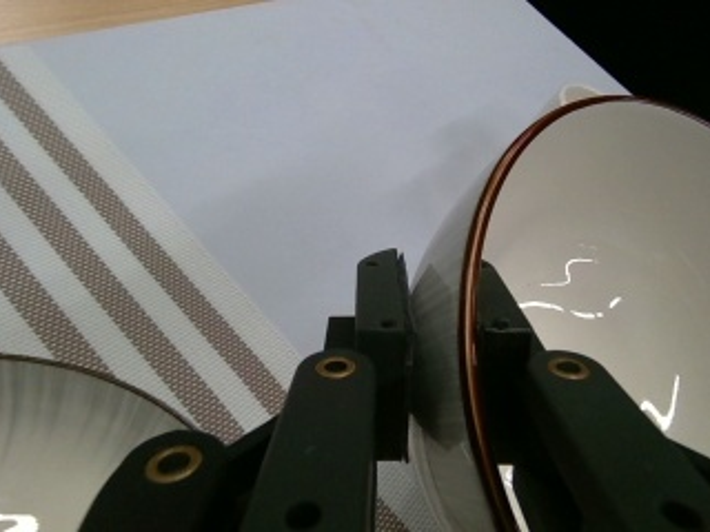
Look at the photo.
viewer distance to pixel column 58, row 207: 21 centimetres
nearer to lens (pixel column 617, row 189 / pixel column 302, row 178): pixel column 617, row 189
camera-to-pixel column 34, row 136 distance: 22 centimetres
